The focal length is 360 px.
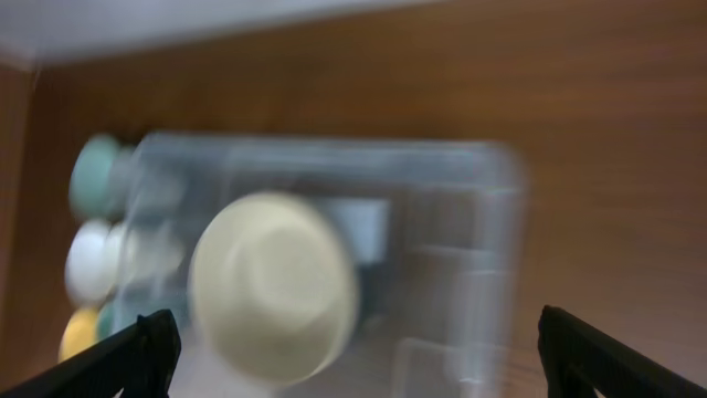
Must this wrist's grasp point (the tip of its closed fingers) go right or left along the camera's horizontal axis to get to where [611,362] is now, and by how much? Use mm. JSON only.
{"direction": "right", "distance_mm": 50}

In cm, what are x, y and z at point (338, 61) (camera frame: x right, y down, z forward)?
(-1.5, -18.0, 47.2)

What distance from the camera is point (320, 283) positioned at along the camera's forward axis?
0.422m

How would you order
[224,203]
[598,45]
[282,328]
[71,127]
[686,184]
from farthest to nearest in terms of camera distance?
[71,127] → [224,203] → [282,328] → [598,45] → [686,184]

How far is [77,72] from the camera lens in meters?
0.707

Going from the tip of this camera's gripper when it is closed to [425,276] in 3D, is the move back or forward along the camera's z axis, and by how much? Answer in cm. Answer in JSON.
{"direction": "forward", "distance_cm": 30.5}

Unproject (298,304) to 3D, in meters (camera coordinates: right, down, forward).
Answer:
(-0.062, 0.129, 0.433)

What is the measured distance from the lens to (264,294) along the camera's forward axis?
45.0 centimetres

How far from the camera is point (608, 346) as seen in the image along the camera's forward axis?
7.1cm

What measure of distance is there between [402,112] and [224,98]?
28.3 centimetres

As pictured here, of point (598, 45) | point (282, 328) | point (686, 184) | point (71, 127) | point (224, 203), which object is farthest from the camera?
point (71, 127)

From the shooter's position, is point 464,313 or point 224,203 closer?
point 464,313

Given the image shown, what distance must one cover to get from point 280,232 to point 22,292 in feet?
2.085

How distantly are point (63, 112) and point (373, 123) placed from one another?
66.8 centimetres

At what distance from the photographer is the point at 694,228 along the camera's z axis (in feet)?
1.023

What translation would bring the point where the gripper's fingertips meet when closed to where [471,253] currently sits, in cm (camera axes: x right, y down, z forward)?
(13.0, 2.5, 28.8)

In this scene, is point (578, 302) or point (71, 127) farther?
point (71, 127)

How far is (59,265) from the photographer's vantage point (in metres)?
0.666

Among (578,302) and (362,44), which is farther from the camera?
(362,44)

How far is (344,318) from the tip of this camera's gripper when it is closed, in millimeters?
290

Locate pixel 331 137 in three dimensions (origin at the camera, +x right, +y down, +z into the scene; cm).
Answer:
(-2.4, -7.7, 46.3)

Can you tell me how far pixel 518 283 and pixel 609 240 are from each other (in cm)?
9.1

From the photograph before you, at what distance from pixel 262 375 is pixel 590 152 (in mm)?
414

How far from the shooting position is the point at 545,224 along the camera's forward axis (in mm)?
359

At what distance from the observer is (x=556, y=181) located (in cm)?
35.9

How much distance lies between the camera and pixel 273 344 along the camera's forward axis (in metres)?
0.431

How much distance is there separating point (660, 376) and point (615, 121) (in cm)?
36.4
